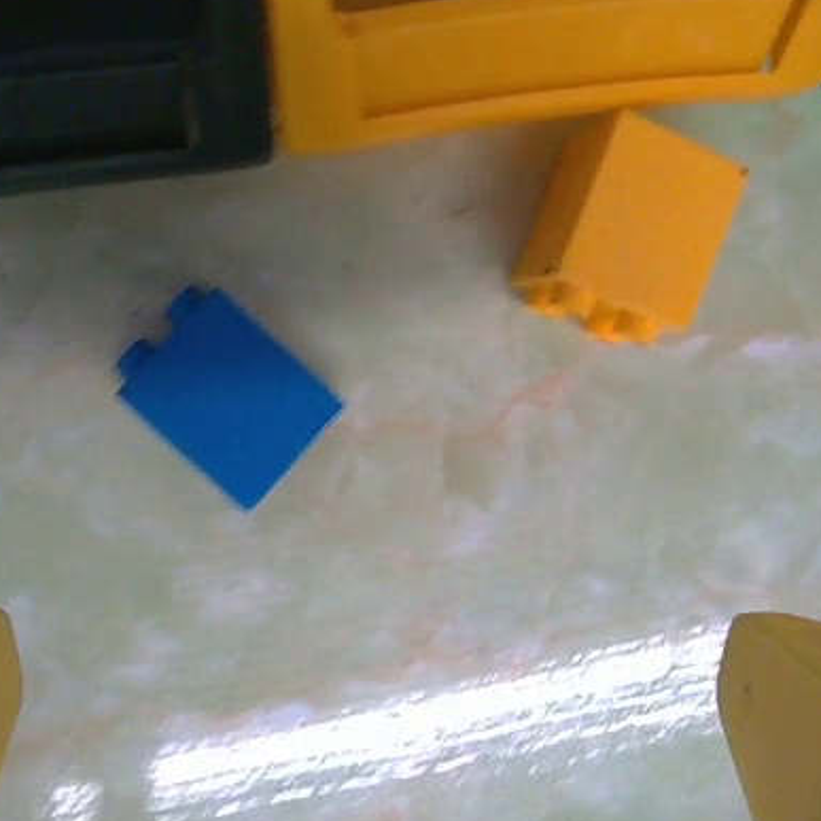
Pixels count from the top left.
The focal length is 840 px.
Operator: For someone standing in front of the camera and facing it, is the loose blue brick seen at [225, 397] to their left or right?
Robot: right
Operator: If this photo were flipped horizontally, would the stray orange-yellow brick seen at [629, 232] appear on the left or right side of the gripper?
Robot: left
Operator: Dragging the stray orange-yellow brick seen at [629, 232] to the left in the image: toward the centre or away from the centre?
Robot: toward the centre
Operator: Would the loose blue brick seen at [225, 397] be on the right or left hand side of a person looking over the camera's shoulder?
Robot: left
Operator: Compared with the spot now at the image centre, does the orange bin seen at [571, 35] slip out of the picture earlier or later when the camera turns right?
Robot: later
